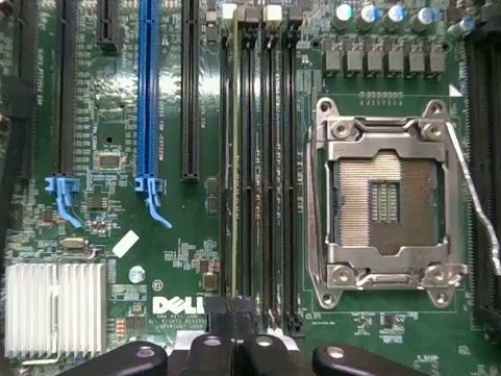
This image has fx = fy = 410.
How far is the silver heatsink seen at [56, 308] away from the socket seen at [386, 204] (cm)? About 16.8 centimetres apart.
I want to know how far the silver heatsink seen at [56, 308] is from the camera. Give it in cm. Roughly 19.2 centimetres from the viewpoint.
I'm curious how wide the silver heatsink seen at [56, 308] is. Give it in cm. Just about 4.7 centimetres.
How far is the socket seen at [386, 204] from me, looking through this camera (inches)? The depth is 8.0 inches.
